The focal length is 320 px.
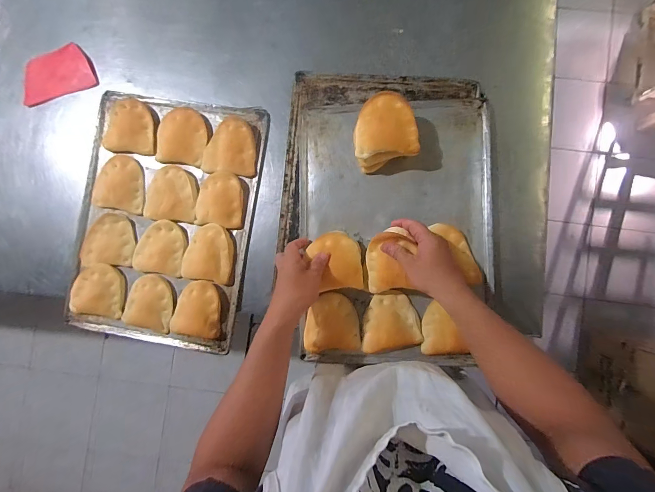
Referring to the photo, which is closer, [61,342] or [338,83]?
[338,83]

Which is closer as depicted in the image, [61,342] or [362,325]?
[362,325]

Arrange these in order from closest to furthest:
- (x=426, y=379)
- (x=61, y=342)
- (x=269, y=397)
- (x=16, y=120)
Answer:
(x=426, y=379) → (x=269, y=397) → (x=16, y=120) → (x=61, y=342)

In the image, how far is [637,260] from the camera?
4.221 feet

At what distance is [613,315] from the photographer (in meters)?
1.298

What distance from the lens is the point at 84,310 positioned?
0.611 metres

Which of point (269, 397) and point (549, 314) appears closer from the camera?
point (269, 397)

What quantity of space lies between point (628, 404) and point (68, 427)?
2316 mm

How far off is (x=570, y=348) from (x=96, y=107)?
174.5 centimetres

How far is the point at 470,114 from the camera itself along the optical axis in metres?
0.551

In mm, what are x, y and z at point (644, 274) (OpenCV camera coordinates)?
(1310, 116, 1284)

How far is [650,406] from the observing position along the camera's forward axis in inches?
38.97

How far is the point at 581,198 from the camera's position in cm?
131.4

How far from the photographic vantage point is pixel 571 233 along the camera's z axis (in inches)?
51.33

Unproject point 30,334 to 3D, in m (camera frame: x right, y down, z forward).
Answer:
(-1.222, 0.365, 1.356)

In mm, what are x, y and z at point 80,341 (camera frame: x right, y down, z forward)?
(-1114, 430, 1477)

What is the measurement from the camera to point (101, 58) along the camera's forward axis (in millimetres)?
642

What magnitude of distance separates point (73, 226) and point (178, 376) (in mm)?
995

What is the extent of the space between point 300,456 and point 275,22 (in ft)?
2.269

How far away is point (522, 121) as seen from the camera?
0.550 metres

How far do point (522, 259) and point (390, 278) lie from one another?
235 mm

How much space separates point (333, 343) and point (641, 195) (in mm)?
1525

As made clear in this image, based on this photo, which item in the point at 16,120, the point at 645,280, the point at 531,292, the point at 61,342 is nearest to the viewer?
the point at 531,292
